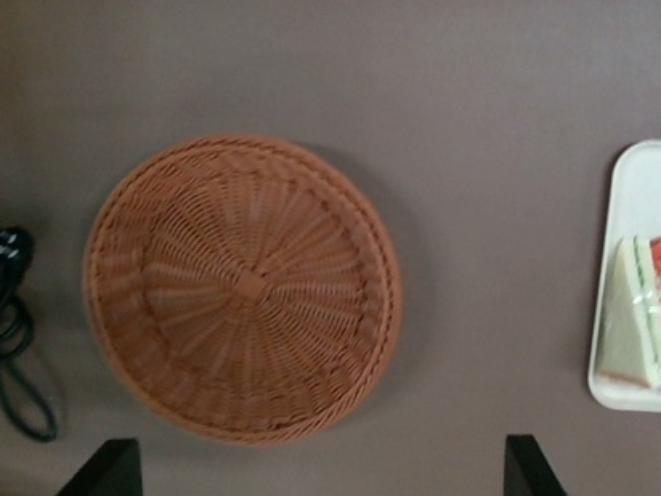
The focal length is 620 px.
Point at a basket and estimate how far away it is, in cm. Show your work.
Location: (244, 296)
Edge pixels: (85, 289), (400, 289)
Apparent span = 400 − 85 = 315 px
Physical span ≈ 28.8 cm
Depth = focal length × physical span ÷ apparent span = 620 × 28.8 ÷ 315 = 56.7 cm
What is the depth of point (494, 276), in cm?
61.1
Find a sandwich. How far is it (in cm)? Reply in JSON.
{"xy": [644, 336], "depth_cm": 54.5}
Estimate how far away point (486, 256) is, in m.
0.607
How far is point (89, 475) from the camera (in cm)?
12.4
